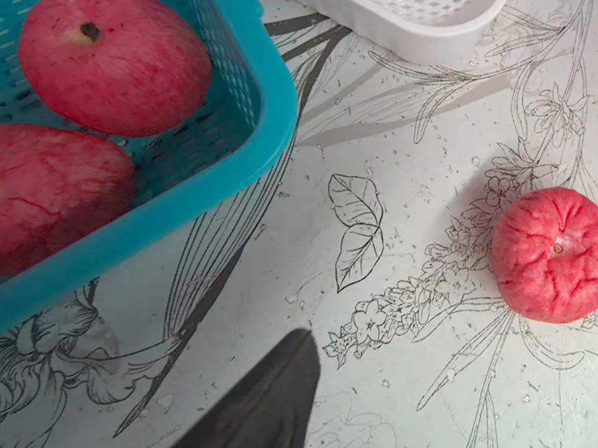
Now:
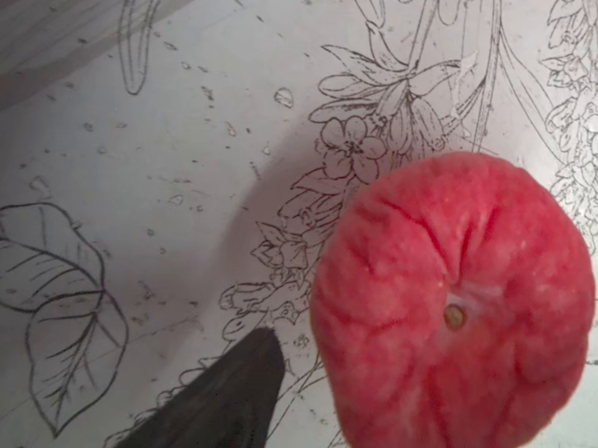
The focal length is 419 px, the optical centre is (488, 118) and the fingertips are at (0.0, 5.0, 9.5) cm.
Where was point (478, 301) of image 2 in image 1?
[570, 240]
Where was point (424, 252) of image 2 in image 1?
[553, 211]
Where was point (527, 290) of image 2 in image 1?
[591, 237]
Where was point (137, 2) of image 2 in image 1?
[427, 106]
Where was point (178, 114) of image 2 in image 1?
[431, 156]
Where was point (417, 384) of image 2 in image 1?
[544, 262]
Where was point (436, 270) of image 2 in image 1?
[557, 219]
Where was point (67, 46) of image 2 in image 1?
[396, 117]
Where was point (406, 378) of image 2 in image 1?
[540, 257]
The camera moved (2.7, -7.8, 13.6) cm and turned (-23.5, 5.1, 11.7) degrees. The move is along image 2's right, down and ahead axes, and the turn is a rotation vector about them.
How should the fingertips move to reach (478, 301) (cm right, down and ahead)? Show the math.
In image 1: (570, 240)
Lens distortion: small
With the camera's turn undone = (570, 240) rotated by (23.5, -5.1, -11.7) degrees = (535, 51)
Parallax in y = 51 - 301 = -250 px
Pixels from centre = 51 - 118 = -67 px
Depth = (focal length · move down - pixels from centre · move ahead) / parallax = (419 · (-7.8) - (-67) · 13.6) / (-250) = (-3268.2 - (-911.2)) / (-250) = -2357 / (-250) = 9.4 cm
Right of the camera ≈ -0.2 cm
Down from the camera ≈ 3.9 cm
Offset = (right, down, depth) - fingertips = (-0.2, 3.9, 9.4) - (0.0, 5.0, 9.5) = (-0.2, -1.1, -0.1) cm
Between the fingers? maybe
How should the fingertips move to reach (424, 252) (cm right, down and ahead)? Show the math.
In image 1: (553, 211)
Lens distortion: small
With the camera's turn undone = (553, 211) rotated by (23.5, -5.1, -11.7) degrees = (515, 26)
Parallax in y = 26 - 252 = -226 px
Pixels from centre = 26 - 118 = -92 px
Depth = (focal length · move down - pixels from centre · move ahead) / parallax = (419 · (-7.8) - (-92) · 13.6) / (-226) = (-3268.2 - (-1251.2)) / (-226) = -2017 / (-226) = 8.9 cm
Right of the camera ≈ -1.4 cm
Down from the camera ≈ 2.7 cm
Offset = (right, down, depth) - fingertips = (-1.4, 2.7, 8.9) - (0.0, 5.0, 9.5) = (-1.4, -2.3, -0.6) cm
Between the fingers? no
